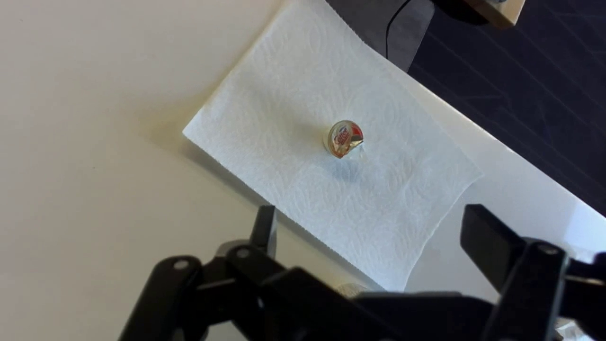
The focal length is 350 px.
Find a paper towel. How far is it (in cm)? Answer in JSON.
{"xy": [303, 80], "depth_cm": 32.4}
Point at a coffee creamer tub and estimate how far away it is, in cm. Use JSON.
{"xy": [344, 139], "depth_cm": 31.6}
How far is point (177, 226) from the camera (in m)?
0.297
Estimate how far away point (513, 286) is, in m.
0.090
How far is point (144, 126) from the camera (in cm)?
28.1
